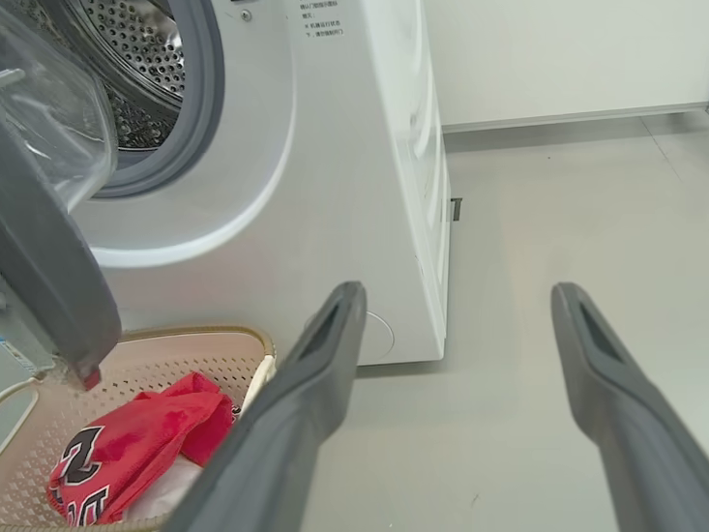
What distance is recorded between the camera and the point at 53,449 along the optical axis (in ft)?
1.870

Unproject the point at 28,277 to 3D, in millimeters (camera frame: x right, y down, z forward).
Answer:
(-142, 5, 233)

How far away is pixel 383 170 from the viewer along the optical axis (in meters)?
0.440

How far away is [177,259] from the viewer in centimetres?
53.0

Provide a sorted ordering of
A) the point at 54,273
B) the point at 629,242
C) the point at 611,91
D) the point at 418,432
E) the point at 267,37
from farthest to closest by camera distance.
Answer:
the point at 611,91 → the point at 629,242 → the point at 418,432 → the point at 267,37 → the point at 54,273

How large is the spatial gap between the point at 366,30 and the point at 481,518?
1.493ft

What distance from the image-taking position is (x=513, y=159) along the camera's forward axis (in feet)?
3.350

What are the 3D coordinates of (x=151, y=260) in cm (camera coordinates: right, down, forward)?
(-20.9, -0.4, 54.0)

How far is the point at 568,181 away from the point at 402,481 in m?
0.675

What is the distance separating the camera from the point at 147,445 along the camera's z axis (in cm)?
46.3

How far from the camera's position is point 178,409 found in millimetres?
483

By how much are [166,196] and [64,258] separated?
0.287m

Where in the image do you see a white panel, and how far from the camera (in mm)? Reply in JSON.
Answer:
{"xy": [574, 12], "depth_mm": 851}

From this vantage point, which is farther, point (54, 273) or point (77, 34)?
point (77, 34)

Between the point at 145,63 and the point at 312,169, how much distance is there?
567 millimetres

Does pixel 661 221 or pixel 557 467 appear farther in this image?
pixel 661 221

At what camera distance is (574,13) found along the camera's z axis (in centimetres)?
85.1

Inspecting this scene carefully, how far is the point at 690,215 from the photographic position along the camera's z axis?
718mm
